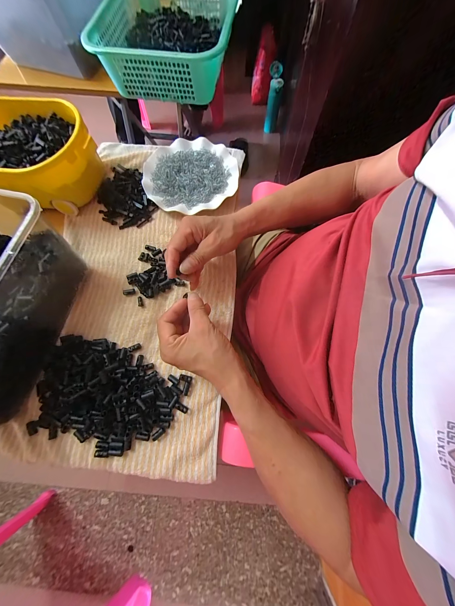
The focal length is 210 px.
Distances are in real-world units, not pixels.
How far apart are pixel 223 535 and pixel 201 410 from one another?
2.177 feet

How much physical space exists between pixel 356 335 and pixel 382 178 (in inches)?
9.77

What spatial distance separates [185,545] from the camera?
65.3cm

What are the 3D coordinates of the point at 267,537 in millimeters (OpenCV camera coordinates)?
(124, 730, 648)

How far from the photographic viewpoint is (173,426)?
29.8 cm

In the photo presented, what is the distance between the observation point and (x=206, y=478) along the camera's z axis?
0.911 feet

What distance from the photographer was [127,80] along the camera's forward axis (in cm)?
47.4

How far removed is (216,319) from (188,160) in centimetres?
32.7

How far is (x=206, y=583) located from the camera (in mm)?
625

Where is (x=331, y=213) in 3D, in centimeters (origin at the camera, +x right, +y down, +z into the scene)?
(17.2, -14.8, 34.3)

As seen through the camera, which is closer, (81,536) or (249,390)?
(249,390)

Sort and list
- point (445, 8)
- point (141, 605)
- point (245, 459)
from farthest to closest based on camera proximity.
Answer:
point (141, 605), point (445, 8), point (245, 459)

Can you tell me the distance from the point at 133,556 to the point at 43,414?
28.37 inches

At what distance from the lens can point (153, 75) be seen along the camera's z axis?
45.7 centimetres

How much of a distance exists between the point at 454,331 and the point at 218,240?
245 mm

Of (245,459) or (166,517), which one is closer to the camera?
(245,459)

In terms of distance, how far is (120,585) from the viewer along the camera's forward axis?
2.091ft

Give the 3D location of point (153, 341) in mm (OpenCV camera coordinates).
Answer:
(-119, 62, 336)

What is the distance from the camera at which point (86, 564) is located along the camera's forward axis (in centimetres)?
64.6

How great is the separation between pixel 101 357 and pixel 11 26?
2.601ft

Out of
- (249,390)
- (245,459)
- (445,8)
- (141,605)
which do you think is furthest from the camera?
(141,605)

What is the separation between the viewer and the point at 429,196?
181 mm

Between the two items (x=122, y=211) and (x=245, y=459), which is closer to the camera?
(x=245, y=459)
